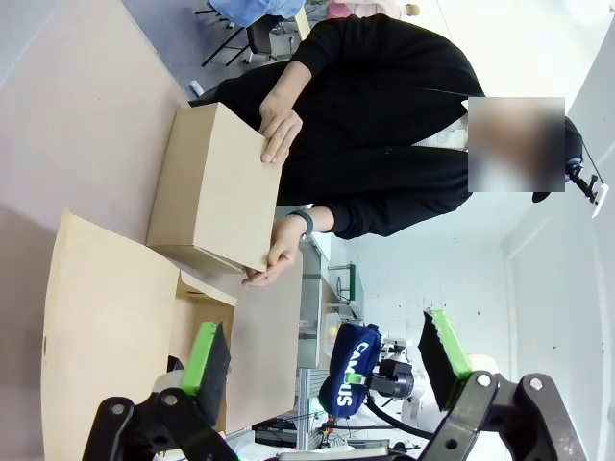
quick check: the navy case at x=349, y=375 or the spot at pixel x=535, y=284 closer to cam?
the navy case at x=349, y=375
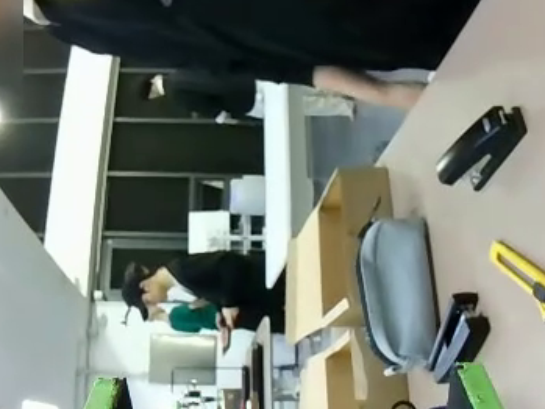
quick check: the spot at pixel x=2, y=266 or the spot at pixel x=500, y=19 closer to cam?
the spot at pixel x=500, y=19
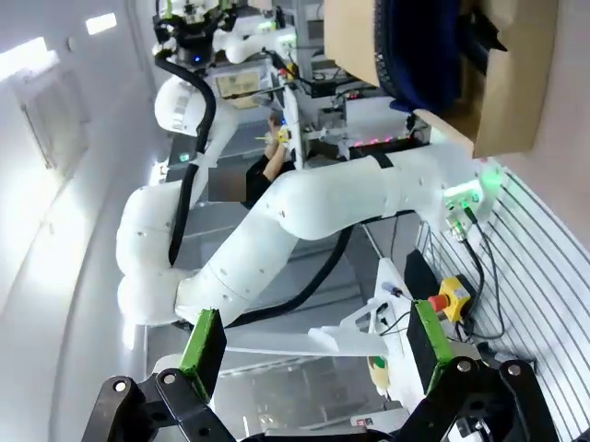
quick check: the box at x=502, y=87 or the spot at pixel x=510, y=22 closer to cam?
the spot at pixel x=510, y=22
